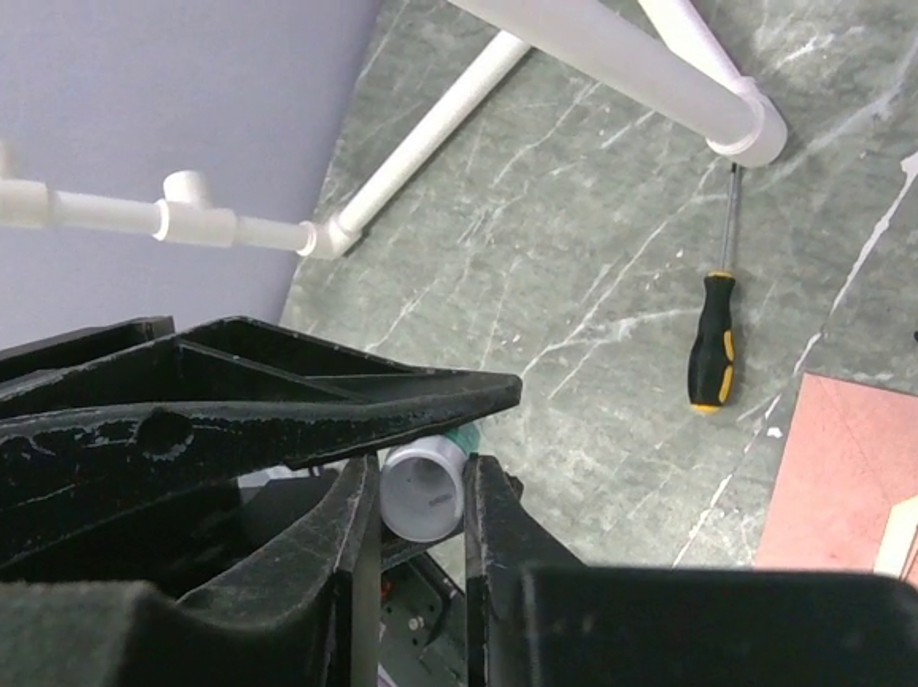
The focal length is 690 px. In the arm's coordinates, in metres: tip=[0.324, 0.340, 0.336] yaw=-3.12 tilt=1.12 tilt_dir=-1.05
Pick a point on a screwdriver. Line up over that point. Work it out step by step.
Screwdriver: pixel (713, 341)
Spot straight below the gripper: (865, 430)
Error right in the picture ≈ -0.076 m
Error up in the picture ≈ 0.053 m
Picture right, in the arm's axes = (cos(yaw), sin(yaw)) = (cos(-3.12), sin(-3.12)) = (-1.000, -0.022)
Picture up, in the arm's axes = (-sin(yaw), cos(yaw)) = (0.022, -1.000)
Move = error right * picture right + error up * picture up = -0.076 * (-1.000, -0.022) + 0.053 * (0.022, -1.000) = (0.077, -0.051) m
Target = tip + move = (0.324, 0.340) + (0.077, -0.051) = (0.401, 0.289) m
Distance to move = sqrt(0.077^2 + (-0.051)^2) = 0.092 m
Lined up before the move (within 0.02 m)? 0.092 >= 0.02, so no
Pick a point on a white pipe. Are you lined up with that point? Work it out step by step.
White pipe: pixel (617, 64)
Spot straight below the gripper: (865, 430)
Error right in the picture ≈ -0.046 m
Error up in the picture ≈ 0.158 m
Picture right, in the arm's axes = (cos(yaw), sin(yaw)) = (cos(-3.12), sin(-3.12)) = (-1.000, -0.022)
Picture up, in the arm's axes = (-sin(yaw), cos(yaw)) = (0.022, -1.000)
Move = error right * picture right + error up * picture up = -0.046 * (-1.000, -0.022) + 0.158 * (0.022, -1.000) = (0.049, -0.157) m
Target = tip + move = (0.324, 0.340) + (0.049, -0.157) = (0.373, 0.183) m
Distance to move = sqrt(0.049^2 + (-0.157)^2) = 0.164 m
Lined up (within 0.02 m)? 0.164 >= 0.02, so no
